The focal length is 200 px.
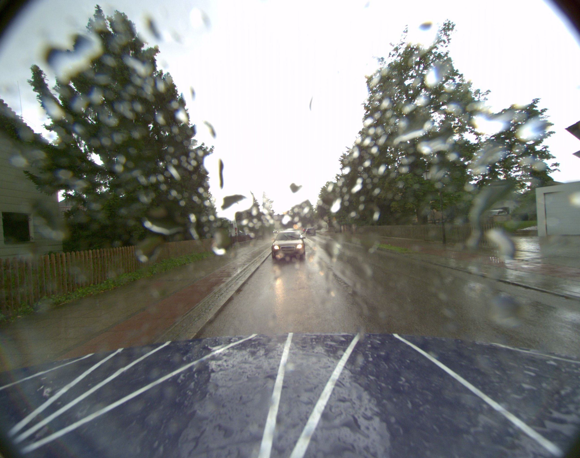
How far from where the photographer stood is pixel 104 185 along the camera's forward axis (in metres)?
7.07

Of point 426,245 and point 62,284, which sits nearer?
point 62,284

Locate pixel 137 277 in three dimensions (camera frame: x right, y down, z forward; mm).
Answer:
(-4892, 1467, 6487)

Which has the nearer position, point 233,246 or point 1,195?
point 1,195

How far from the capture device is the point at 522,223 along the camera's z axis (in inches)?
671

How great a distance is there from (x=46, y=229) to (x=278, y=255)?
9.79m

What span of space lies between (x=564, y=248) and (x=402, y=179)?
837cm

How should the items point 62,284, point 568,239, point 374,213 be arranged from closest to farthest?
point 62,284 < point 568,239 < point 374,213

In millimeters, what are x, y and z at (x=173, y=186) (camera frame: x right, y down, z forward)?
(-5126, -1942, 8868)

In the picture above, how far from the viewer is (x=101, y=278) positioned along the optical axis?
5.37 metres

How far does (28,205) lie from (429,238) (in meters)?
19.7

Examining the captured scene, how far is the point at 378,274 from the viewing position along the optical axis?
6.86m

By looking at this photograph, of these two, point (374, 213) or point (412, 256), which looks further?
point (374, 213)

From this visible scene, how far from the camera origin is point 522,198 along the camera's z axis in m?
20.5

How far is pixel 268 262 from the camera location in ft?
33.8

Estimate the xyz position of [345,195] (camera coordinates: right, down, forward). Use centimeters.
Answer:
(661, -438, 2460)

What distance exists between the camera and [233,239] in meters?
17.7

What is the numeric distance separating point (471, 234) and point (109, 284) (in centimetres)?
1443

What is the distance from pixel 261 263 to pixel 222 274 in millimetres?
2278

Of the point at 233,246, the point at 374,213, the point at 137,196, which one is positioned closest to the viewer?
the point at 137,196

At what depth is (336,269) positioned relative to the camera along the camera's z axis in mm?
7993

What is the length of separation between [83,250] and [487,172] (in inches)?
1090

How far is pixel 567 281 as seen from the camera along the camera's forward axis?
191 inches
